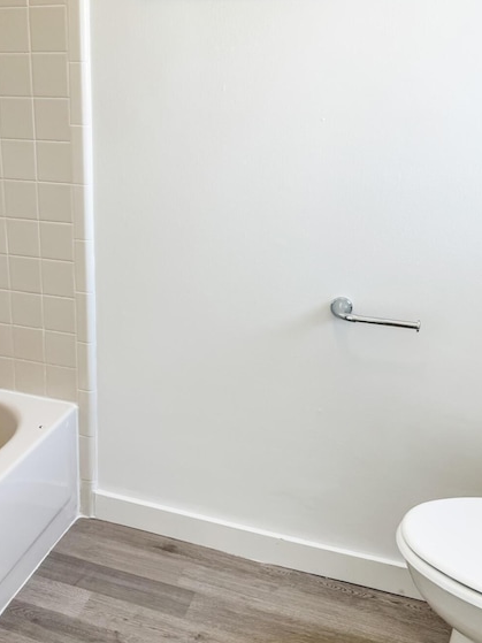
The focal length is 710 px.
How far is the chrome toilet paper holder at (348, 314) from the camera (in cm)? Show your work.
Opposite edges: (330, 302), (418, 332)
Real size ~ 23.2 cm
Apparent size = sqrt((418 - 330)**2 + (332 - 302)**2) = 93 px
Distance = focal length * real size / apparent size = 710 * 23.2 / 93 = 177.1 cm
